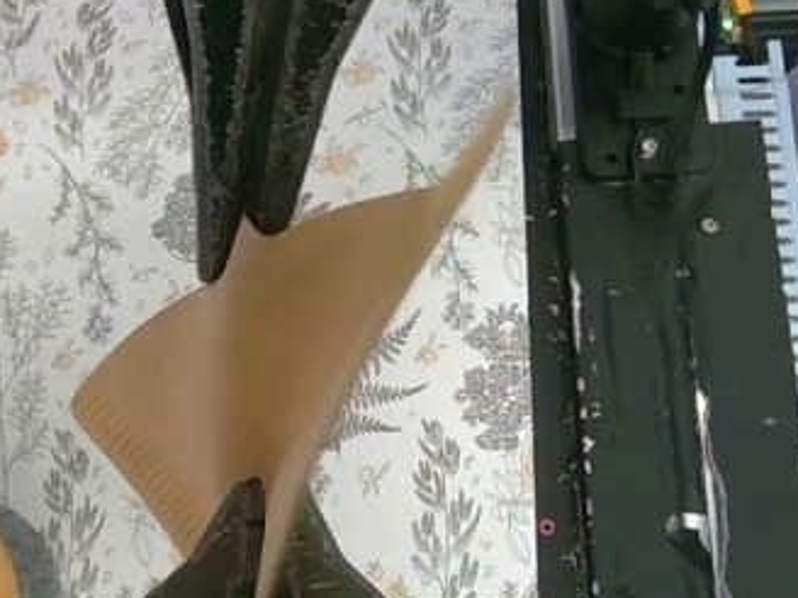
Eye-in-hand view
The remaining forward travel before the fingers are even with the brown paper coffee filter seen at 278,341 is 1 cm.
